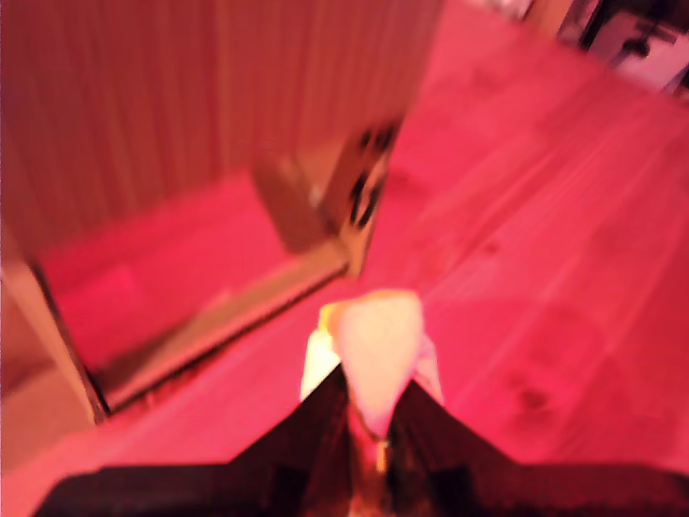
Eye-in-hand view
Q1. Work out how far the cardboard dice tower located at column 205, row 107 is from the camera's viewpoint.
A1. The cardboard dice tower located at column 205, row 107 has a depth from the camera of 13.1 cm.

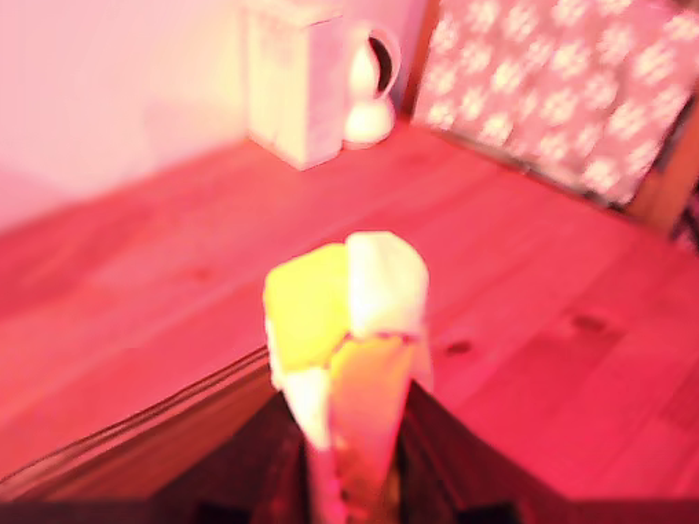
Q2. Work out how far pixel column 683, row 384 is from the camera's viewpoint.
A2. Pixel column 683, row 384 has a depth from the camera of 44.3 cm.

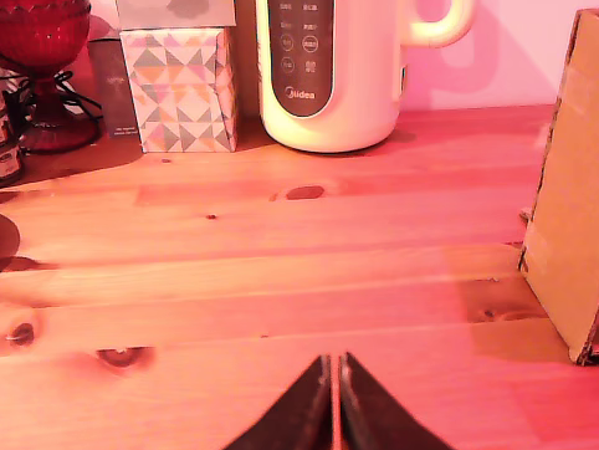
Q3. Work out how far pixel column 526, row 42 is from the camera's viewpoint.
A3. Pixel column 526, row 42 has a depth from the camera of 69.2 cm.

